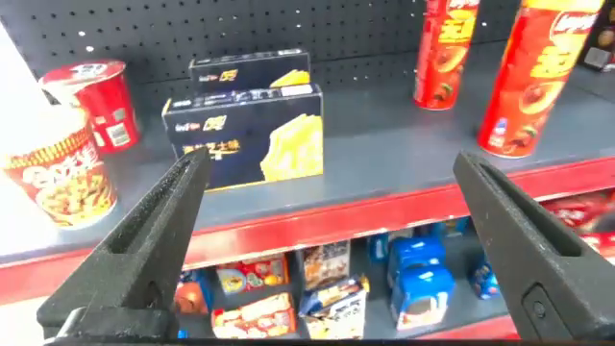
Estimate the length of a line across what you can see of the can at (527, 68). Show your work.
Physical size ≈ 6.8 cm
Edge pixels: (503, 58), (564, 84)
Apparent size = √((564 − 503)² + (84 − 58)²) = 66 px
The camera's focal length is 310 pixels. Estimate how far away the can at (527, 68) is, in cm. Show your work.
Distance from the camera = focal length × physical size / apparent size = 310 × 6.8 / 66 = 31.9 cm
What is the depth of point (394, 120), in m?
0.487
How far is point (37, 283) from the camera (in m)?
0.345
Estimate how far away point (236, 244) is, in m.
0.358
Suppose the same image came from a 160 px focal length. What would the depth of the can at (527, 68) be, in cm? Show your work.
Distance from the camera = focal length × physical size / apparent size = 160 × 6.8 / 66 = 16.5 cm
